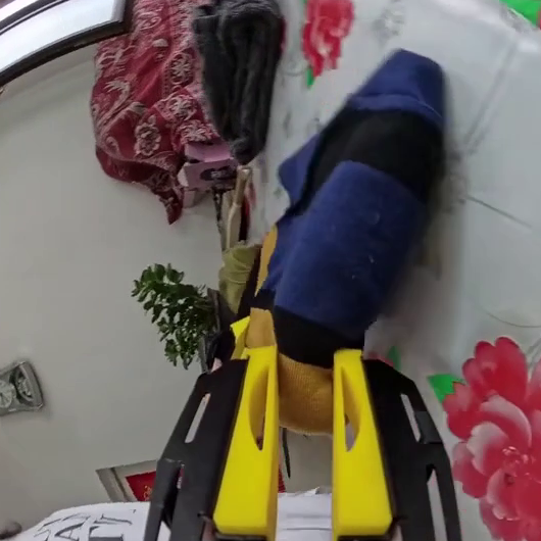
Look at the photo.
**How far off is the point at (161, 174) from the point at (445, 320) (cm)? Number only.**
186.4

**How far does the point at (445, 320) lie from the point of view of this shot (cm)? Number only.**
19.9

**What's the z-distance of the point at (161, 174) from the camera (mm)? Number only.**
1745

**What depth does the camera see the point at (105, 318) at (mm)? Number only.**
1715

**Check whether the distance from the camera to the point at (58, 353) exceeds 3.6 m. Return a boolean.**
false

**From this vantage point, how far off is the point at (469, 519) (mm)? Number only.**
139

